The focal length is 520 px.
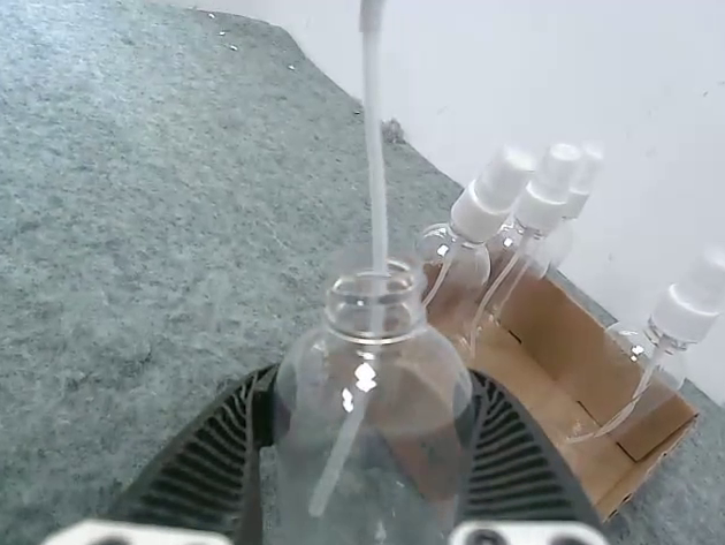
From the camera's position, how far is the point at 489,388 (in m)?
0.114

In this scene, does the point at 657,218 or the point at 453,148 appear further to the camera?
the point at 453,148

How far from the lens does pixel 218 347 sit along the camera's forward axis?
0.879 ft

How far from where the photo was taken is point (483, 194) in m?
0.213

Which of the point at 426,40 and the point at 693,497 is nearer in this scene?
the point at 693,497

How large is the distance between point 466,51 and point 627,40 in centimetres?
15.0

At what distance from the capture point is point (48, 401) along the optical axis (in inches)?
8.52

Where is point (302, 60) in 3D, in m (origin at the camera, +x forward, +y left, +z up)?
(0.636, 0.073, 0.258)

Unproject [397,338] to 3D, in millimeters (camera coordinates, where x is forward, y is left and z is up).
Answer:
(109, -7, -14)

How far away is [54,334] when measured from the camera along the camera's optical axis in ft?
0.786

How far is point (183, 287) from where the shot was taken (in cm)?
29.0

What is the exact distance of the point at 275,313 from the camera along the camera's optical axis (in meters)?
0.300

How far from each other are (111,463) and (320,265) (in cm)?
17.8

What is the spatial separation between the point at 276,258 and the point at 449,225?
0.465 ft

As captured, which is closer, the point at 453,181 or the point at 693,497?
the point at 693,497

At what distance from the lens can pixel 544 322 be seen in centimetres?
35.8

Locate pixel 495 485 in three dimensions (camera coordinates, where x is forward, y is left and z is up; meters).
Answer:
(0.088, -0.023, -0.036)

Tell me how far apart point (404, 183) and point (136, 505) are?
43.8cm

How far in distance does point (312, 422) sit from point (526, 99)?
43.6 centimetres

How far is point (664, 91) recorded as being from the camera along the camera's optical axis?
391 millimetres

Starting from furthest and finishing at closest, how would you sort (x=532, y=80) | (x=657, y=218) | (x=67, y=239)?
(x=532, y=80)
(x=657, y=218)
(x=67, y=239)

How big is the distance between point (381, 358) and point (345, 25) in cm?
58.2

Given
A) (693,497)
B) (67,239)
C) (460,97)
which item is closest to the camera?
(67,239)
